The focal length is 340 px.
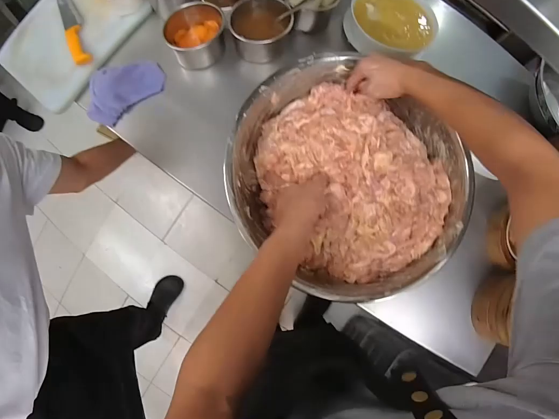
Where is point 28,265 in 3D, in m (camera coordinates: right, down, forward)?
(-0.403, 0.085, 0.416)

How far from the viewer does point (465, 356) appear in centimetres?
56.8

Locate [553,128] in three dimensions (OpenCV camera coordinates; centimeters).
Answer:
(60.9, -18.9, 54.9)

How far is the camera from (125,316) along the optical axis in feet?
2.858

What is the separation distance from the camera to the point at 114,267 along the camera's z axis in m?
1.359

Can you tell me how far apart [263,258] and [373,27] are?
0.497 m

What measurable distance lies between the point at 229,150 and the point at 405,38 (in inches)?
16.77

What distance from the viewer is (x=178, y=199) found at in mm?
1455

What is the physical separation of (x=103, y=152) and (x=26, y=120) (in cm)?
133.0

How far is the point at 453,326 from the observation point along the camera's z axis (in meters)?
0.597

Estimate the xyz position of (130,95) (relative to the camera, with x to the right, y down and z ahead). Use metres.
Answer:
(-0.298, -0.223, 0.584)

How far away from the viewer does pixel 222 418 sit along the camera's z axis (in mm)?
254

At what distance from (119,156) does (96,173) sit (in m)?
0.068

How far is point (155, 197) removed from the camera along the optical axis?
1.439m

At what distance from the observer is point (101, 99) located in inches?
22.30

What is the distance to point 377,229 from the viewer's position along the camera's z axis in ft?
1.580
